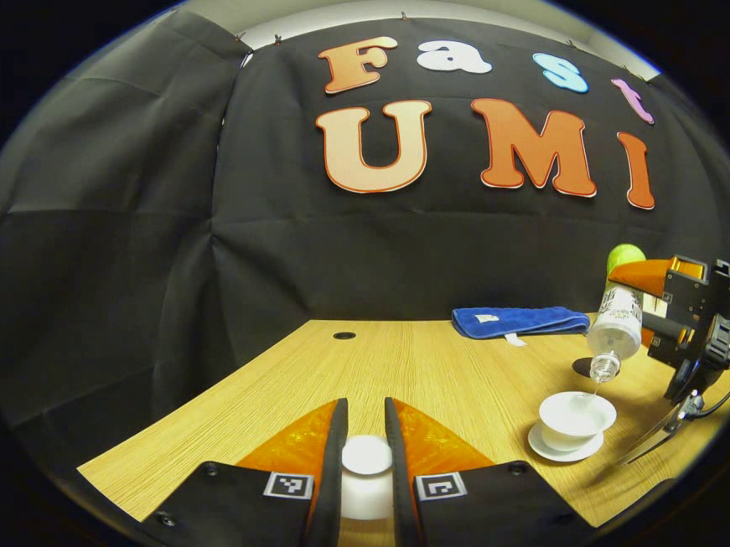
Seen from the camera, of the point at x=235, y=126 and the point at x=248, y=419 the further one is the point at x=235, y=126.
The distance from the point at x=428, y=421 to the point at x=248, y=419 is 267 mm.
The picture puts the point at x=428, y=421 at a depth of 108 mm.
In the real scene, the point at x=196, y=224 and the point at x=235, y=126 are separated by 381 mm, point to point.
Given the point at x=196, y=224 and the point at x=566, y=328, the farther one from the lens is the point at x=196, y=224.
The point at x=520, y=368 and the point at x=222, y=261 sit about 784 mm from each other.
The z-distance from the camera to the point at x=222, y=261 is 689 mm.
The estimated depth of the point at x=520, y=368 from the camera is 400 mm.
